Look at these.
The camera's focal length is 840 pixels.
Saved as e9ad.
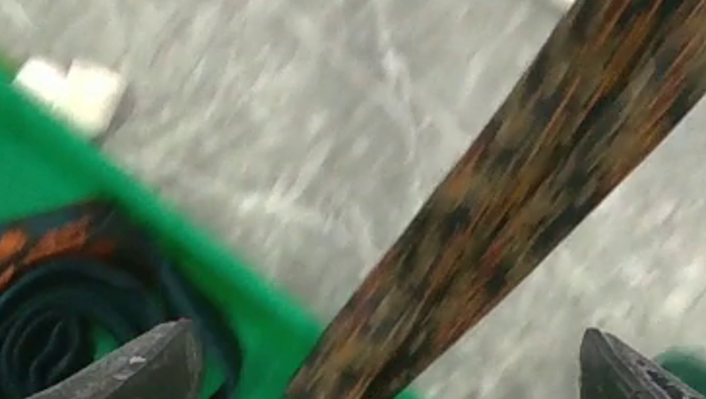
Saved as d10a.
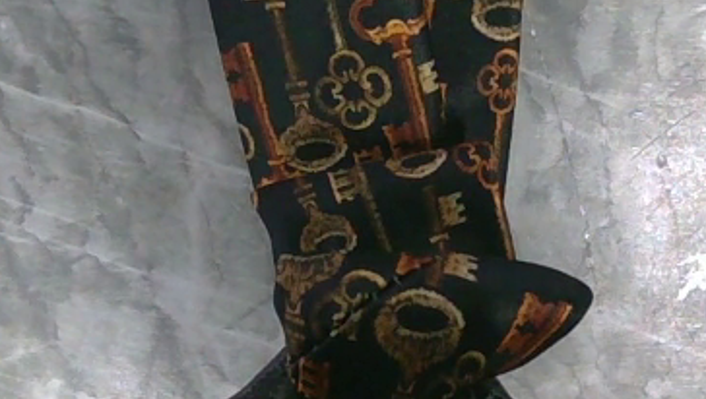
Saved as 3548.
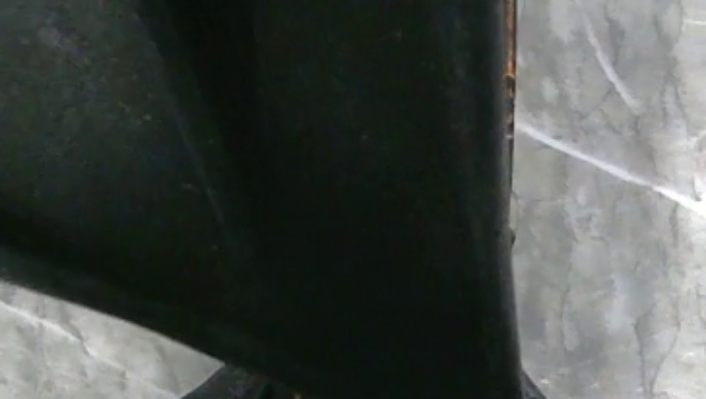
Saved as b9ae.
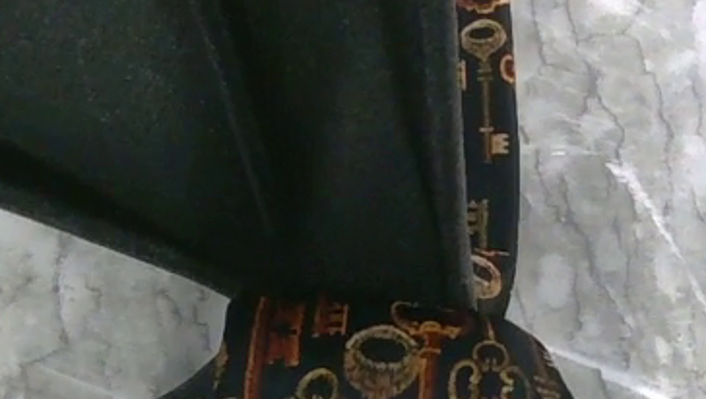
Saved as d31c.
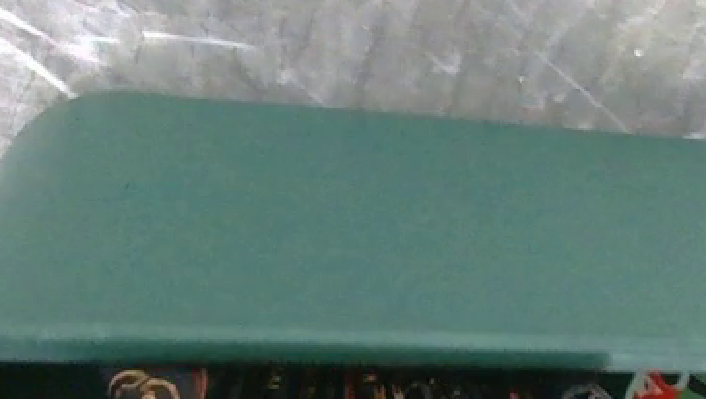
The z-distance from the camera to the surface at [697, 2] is 17 centimeters.
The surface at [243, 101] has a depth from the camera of 17 centimeters.
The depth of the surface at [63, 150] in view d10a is 15 centimeters.
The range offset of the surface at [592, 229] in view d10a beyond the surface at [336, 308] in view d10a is 4 centimeters.
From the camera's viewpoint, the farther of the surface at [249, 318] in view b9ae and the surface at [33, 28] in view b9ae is the surface at [249, 318] in view b9ae.
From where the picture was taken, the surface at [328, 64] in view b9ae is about 9 centimeters away.
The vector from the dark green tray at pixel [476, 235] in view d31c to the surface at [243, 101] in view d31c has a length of 7 centimeters.
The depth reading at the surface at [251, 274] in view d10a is 15 centimeters.
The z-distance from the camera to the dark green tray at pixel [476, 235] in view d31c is 13 centimeters.
